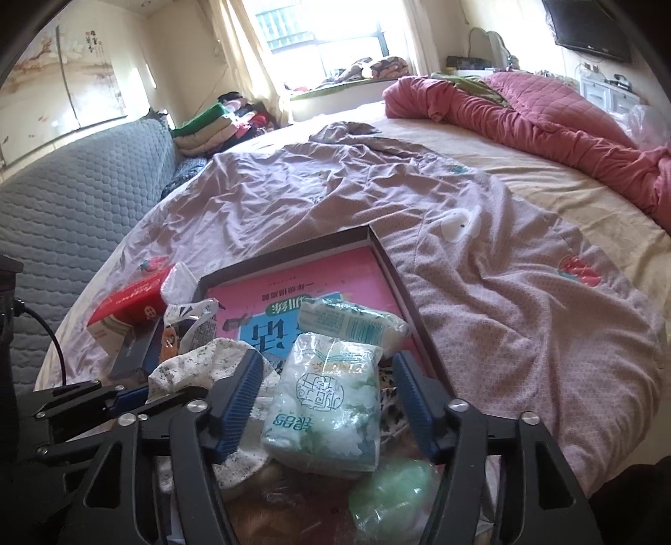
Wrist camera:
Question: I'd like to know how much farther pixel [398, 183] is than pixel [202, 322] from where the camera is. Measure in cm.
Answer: 26.3 centimetres behind.

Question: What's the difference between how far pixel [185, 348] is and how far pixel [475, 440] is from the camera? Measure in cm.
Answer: By about 9.7 centimetres.

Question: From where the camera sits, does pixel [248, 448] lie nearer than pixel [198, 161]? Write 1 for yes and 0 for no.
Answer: 1

